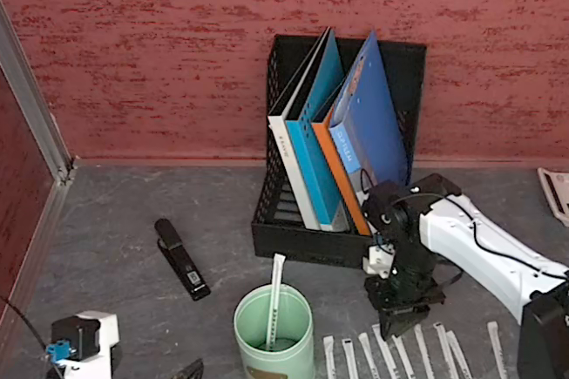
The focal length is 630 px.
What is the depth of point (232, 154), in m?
1.261
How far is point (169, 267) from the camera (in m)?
1.071
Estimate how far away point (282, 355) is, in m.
0.814
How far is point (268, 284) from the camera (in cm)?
86.8
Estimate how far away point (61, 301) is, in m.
1.038
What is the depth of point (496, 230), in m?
0.692
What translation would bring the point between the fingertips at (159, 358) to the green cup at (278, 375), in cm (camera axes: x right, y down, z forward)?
10.2, 7.1, 22.0
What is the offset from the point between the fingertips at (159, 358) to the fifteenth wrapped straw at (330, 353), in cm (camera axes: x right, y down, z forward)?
17.3, 6.2, 32.8
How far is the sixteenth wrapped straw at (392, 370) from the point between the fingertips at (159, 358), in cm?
42.0
